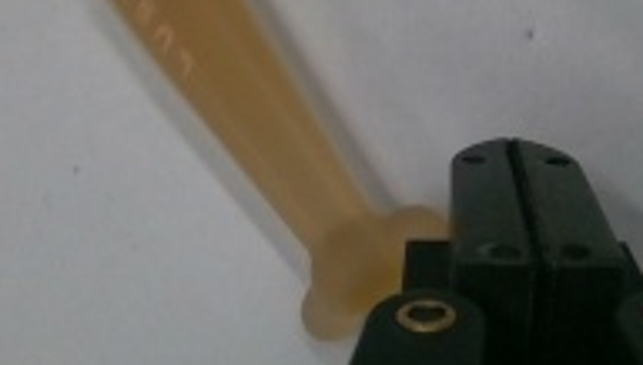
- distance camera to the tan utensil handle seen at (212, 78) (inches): 5.0
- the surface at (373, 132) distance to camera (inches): 4.7
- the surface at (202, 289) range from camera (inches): 4.7
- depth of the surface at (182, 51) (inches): 5.1
